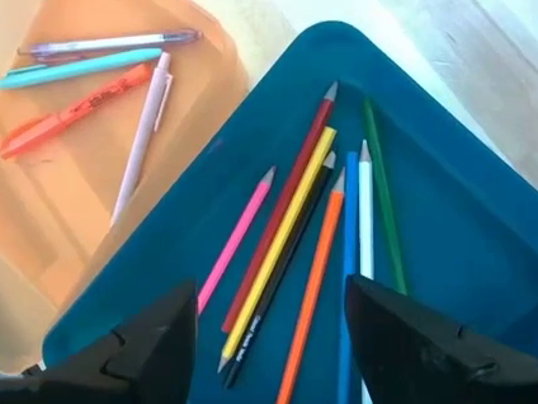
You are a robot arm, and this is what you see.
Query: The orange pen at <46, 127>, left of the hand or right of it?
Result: left
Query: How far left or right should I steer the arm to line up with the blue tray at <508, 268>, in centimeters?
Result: 14cm right
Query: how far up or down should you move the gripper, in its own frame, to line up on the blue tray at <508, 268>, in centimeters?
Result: 5cm down
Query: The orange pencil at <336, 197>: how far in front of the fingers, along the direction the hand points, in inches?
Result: 5in
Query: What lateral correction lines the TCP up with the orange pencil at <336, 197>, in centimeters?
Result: 5cm right
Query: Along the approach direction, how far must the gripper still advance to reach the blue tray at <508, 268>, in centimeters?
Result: 10cm
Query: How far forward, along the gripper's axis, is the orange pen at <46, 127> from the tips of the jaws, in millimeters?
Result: 213mm
